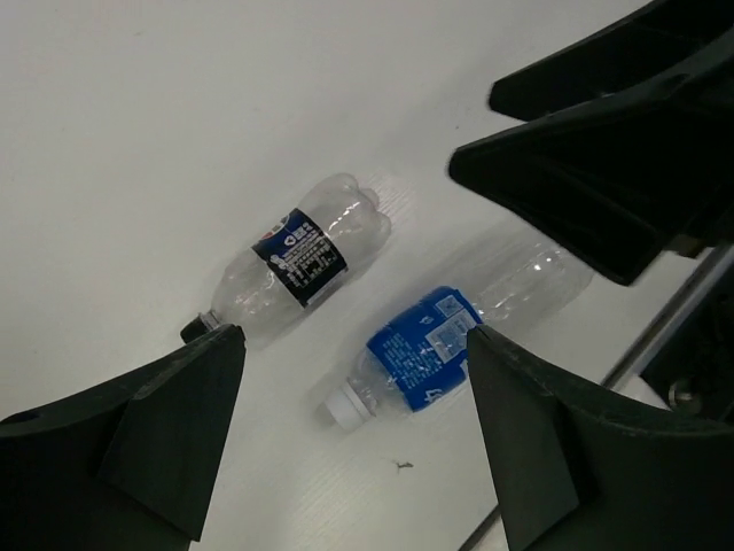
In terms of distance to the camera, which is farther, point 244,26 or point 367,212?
point 244,26

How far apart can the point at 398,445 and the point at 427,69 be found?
0.304 meters

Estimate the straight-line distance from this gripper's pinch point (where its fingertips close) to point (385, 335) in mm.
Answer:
144

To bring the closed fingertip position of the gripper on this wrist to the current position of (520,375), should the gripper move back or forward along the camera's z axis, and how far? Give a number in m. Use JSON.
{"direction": "back", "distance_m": 0.053}

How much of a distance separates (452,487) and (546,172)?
0.255 meters

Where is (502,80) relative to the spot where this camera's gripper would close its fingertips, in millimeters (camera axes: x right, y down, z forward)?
(68, -111, 60)

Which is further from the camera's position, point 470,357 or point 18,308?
point 18,308

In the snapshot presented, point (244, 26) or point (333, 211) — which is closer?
point (333, 211)

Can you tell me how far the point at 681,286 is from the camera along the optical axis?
383 millimetres

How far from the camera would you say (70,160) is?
12.57 inches

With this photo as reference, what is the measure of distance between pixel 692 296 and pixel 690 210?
29.4cm

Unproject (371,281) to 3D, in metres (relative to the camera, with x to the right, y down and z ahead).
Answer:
(0.001, 0.000, 0.342)

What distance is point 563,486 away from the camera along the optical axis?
0.245ft

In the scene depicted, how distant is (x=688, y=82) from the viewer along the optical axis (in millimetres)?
121

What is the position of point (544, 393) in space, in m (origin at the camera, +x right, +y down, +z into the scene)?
(0.034, 0.022, 0.087)

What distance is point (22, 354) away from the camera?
0.297 metres

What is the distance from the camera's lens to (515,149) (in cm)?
15.9

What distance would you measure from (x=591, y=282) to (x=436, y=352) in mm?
175

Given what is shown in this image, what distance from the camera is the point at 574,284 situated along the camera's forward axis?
1.191 ft

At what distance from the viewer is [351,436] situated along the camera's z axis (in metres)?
0.323

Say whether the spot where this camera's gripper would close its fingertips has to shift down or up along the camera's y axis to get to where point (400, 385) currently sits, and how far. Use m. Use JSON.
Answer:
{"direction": "down", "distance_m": 0.047}

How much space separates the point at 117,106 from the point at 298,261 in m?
0.193

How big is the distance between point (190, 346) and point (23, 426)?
5.4cm

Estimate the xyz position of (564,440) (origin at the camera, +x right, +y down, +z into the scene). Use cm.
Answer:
(3.2, 2.6, 7.4)

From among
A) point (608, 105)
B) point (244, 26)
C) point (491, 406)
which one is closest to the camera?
point (491, 406)

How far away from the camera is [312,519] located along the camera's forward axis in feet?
1.019

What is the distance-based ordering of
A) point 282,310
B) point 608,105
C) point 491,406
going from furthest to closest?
point 282,310 > point 608,105 > point 491,406
